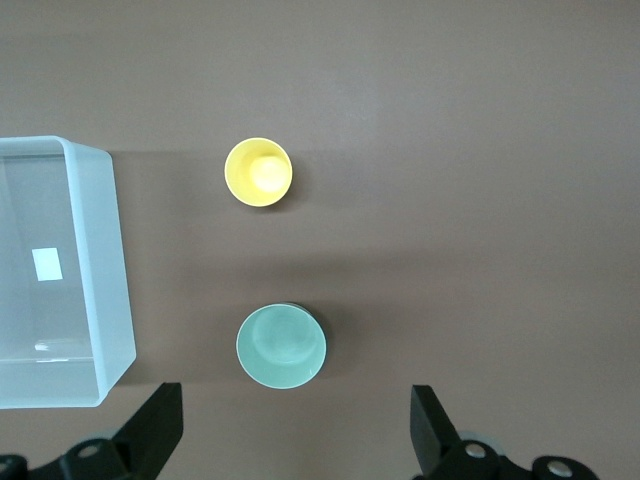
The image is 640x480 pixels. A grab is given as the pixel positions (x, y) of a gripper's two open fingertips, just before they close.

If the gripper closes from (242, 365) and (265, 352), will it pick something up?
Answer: Yes

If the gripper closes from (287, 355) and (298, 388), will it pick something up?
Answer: Yes

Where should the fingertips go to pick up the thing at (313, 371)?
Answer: [[276, 353], [287, 393]]

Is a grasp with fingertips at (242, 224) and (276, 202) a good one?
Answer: No

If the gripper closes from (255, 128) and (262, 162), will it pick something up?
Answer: Yes

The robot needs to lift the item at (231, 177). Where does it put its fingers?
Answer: [[253, 131], [258, 161]]

